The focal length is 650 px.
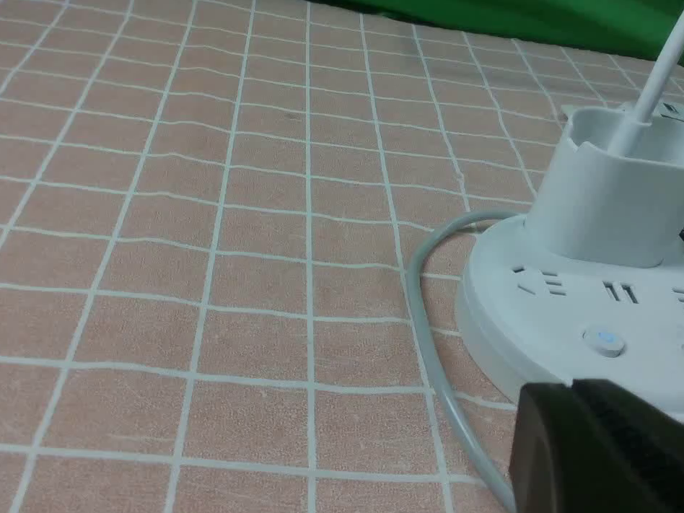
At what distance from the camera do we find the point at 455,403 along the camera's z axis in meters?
0.28

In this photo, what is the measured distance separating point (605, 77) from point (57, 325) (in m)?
0.54

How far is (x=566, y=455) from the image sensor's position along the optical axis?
3.76 inches

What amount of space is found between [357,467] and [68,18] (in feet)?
1.52

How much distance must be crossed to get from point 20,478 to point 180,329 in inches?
3.59

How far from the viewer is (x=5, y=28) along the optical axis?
51.0 centimetres

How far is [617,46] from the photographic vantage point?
67.4cm

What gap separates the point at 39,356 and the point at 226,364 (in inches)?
3.10

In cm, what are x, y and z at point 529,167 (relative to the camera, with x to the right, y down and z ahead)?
(13.3, -6.3, 46.7)

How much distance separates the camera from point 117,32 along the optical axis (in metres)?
0.54

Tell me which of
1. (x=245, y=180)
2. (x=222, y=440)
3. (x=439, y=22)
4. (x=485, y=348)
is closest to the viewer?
(x=222, y=440)

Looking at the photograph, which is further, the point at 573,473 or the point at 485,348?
the point at 485,348

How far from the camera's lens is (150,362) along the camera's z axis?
28.1 cm

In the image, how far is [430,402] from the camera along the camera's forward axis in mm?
288

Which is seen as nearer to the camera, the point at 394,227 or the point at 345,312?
the point at 345,312

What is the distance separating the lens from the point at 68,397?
260 millimetres

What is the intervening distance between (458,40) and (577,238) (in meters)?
0.39

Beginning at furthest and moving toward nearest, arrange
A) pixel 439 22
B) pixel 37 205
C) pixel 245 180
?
pixel 439 22 > pixel 245 180 > pixel 37 205

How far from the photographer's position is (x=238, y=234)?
359mm

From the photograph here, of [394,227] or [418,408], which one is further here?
[394,227]

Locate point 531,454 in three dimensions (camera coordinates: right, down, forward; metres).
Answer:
(0.031, 0.033, 0.109)

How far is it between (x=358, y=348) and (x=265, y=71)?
299 millimetres

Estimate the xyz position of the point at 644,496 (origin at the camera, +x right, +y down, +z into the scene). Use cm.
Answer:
(4.0, 3.2, 8.8)
